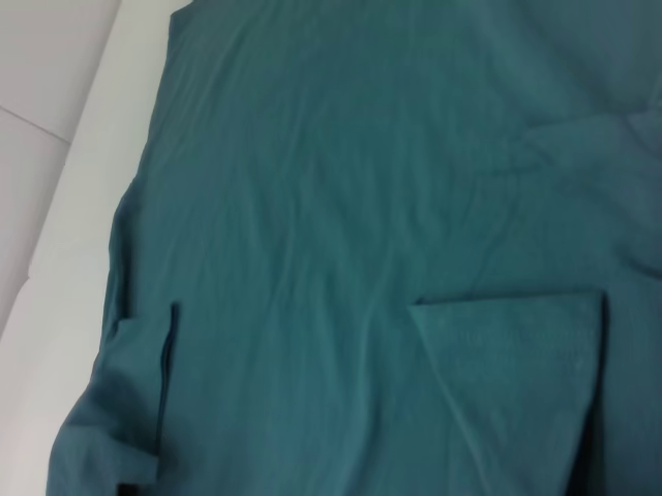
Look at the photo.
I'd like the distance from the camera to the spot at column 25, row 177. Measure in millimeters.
Roughly 890 mm from the viewpoint.
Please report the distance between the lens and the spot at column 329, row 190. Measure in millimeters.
Approximately 387 mm.
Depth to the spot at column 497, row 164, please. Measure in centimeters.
Around 29.1 cm.
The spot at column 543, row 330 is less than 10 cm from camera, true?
No.
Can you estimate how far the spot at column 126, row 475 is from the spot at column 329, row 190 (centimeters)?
approx 21.4 cm
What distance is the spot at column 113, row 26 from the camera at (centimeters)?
Its depth is about 102.6 cm.
